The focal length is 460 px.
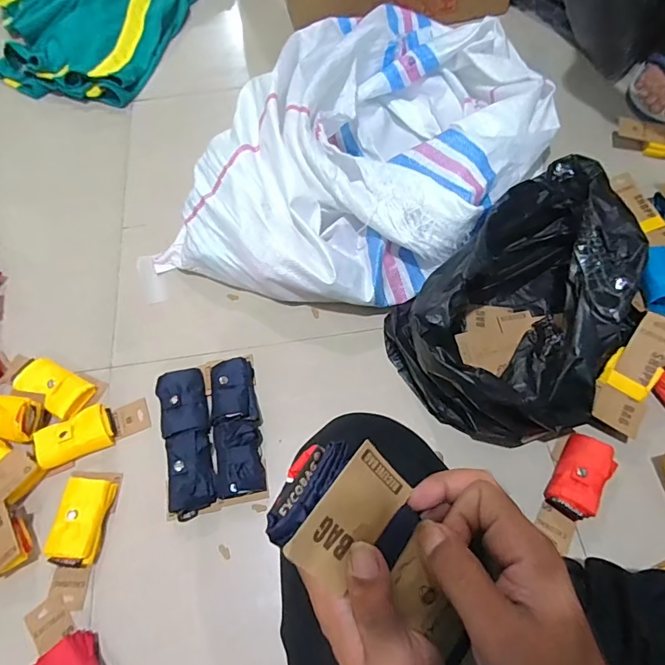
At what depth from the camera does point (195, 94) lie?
3.051ft

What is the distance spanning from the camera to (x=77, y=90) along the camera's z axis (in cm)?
93.0

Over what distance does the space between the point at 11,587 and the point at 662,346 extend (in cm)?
87.6

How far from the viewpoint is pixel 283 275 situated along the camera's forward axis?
2.142 feet

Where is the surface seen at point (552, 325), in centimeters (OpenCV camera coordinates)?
(31.9, -1.0, 65.4)

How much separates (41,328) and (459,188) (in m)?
0.678

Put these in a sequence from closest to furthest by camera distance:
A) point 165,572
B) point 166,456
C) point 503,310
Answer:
point 165,572, point 166,456, point 503,310

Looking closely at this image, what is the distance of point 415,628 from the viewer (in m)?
0.247

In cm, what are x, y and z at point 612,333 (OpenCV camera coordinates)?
(35.8, 0.2, 57.7)

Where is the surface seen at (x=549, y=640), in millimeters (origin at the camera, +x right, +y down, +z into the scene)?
(102, 145, 212)

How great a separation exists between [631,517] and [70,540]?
0.688 meters

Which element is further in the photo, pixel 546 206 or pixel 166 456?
pixel 546 206

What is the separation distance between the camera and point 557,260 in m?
0.717

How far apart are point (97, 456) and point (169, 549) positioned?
0.551 feet

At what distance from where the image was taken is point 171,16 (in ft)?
3.357

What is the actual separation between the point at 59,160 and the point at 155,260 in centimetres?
33.0

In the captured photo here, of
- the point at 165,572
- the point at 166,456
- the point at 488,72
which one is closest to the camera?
the point at 165,572

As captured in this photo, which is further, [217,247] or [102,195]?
[102,195]

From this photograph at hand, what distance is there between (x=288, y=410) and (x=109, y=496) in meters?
0.253

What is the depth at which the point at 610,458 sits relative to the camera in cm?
57.3

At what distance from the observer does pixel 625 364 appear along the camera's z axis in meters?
0.595

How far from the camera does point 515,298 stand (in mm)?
710

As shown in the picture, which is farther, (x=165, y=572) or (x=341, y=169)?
(x=341, y=169)
